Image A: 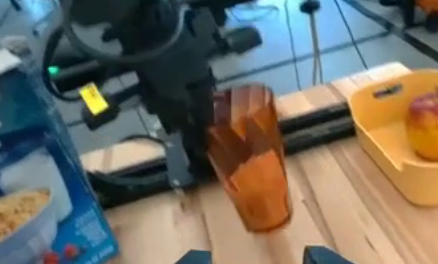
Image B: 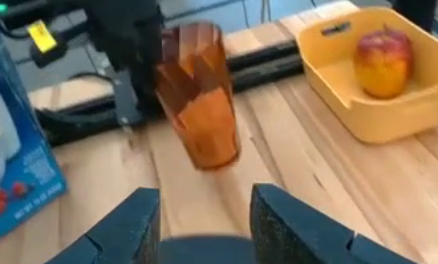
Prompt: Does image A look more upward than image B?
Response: yes

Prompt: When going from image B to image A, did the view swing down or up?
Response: up

